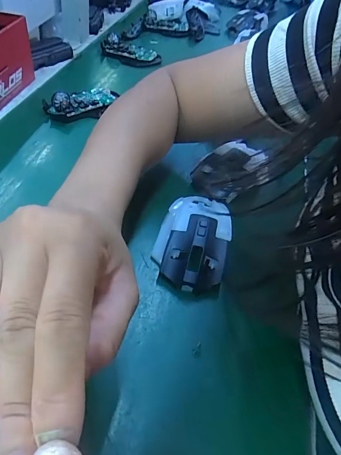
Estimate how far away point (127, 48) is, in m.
0.583
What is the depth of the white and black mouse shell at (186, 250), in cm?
31.4
